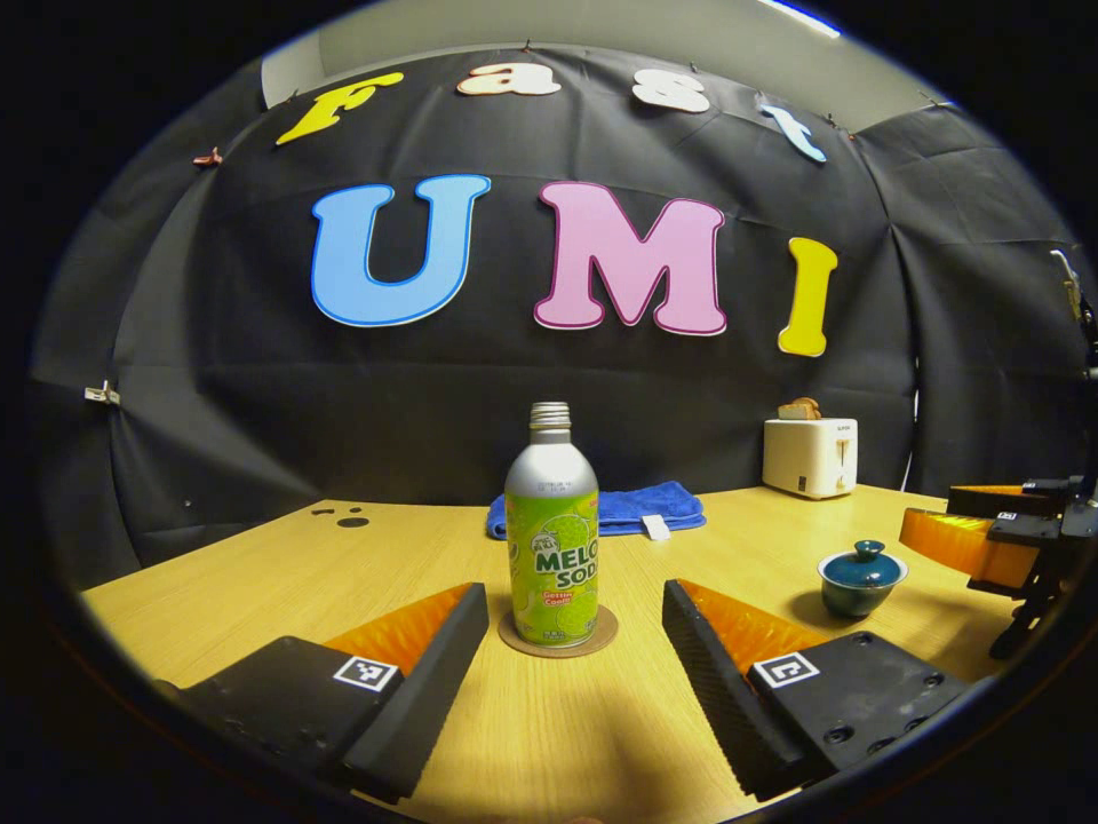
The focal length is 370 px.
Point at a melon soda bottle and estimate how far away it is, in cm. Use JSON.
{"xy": [550, 490], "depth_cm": 18.7}
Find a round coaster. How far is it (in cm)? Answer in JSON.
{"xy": [605, 631], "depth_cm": 21.5}
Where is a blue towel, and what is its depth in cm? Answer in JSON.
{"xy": [667, 501], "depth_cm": 51.5}
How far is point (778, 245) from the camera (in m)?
0.56
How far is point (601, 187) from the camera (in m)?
0.48
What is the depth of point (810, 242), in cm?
56.4
